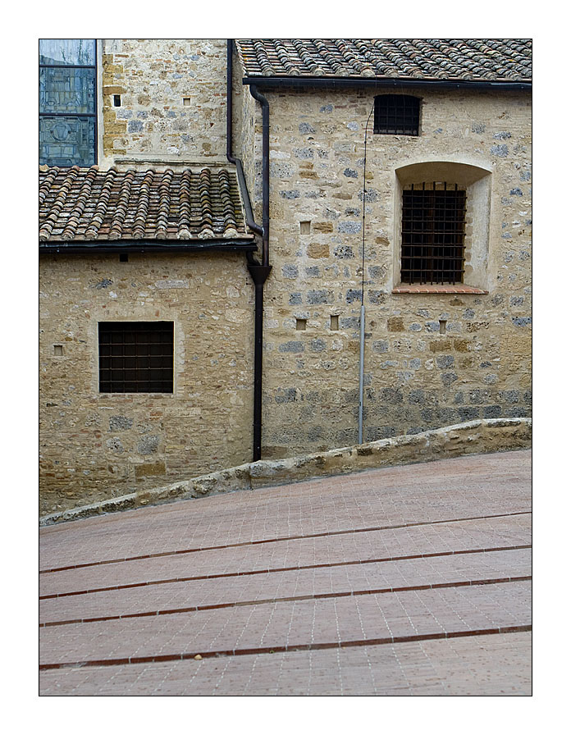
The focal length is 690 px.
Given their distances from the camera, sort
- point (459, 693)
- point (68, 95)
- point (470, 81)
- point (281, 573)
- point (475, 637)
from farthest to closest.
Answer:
1. point (68, 95)
2. point (470, 81)
3. point (281, 573)
4. point (475, 637)
5. point (459, 693)

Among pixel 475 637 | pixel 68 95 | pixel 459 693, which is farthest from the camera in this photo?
pixel 68 95

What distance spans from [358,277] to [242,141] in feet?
10.6

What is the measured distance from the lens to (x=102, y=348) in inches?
378

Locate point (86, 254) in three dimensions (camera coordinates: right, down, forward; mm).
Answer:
(-2719, -1542, 9391)

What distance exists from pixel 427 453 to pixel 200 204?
16.0 feet

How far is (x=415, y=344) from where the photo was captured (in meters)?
9.84

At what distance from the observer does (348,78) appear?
9.35 metres

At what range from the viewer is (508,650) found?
11.7 ft

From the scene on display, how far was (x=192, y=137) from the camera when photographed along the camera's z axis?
12023 mm

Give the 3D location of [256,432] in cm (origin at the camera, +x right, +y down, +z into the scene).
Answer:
(-41, 92, 970)

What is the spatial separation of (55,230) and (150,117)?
146 inches

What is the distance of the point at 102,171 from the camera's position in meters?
11.3

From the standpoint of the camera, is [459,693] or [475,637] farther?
[475,637]

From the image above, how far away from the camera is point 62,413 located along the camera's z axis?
9.57 meters

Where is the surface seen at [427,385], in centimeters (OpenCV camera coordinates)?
(205, 27, 988)

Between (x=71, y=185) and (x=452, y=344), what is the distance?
6.19 m

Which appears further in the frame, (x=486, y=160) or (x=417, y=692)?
(x=486, y=160)

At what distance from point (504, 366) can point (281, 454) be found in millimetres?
3475

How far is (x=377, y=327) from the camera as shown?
385 inches

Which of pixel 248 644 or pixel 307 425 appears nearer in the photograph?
pixel 248 644

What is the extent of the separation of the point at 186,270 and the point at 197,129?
3.77m

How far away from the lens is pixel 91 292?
9508 millimetres
